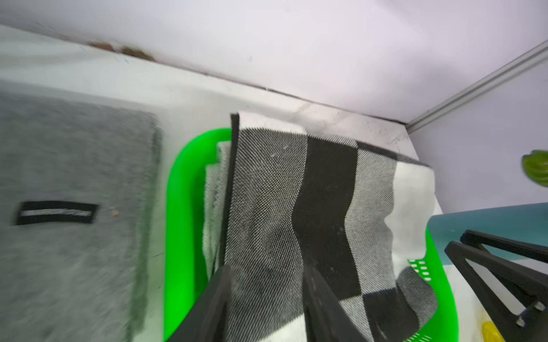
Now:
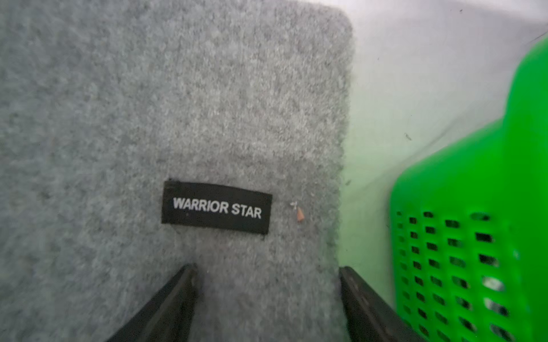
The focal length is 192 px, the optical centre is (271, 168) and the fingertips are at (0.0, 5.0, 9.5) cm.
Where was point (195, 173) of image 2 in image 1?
[44, 196]
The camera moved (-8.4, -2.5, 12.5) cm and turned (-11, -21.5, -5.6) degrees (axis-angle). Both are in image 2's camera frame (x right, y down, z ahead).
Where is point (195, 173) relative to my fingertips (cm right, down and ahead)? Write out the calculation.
In image 1: (44, 196)
Lens distortion: small, but non-square pixels can throw off triangulation
Depth by eye ≈ 10.2 cm
Right of the camera = (x − centre x) × depth / focal length = (195 − 271) × 10.2 / 192 = -4.0 cm
Down from the camera = (y − centre y) × depth / focal length = (173 − 168) × 10.2 / 192 = 0.3 cm
Offset = (right, down, depth) − fingertips = (-4.0, 0.3, 10.2) − (0.0, 5.0, 9.5) = (-4.0, -4.7, 0.7) cm
Between the fingers? no
